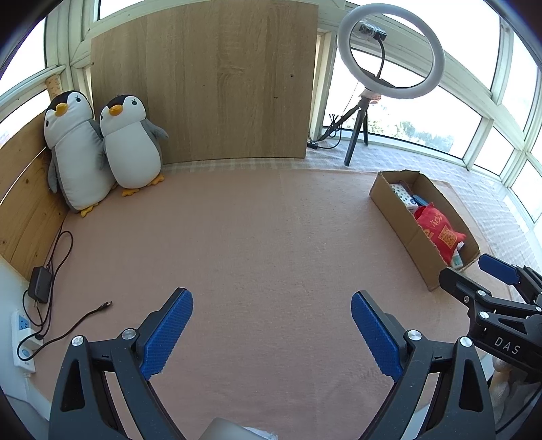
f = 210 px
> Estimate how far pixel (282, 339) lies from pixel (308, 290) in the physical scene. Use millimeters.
Approximately 81 mm.
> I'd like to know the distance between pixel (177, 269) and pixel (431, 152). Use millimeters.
Approximately 989 mm.
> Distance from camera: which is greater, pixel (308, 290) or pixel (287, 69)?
Pixel (287, 69).
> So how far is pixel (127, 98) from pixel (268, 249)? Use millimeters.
Approximately 404 mm.
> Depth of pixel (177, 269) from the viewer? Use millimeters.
Approximately 290 mm.
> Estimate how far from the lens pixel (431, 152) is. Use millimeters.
Approximately 657 mm.
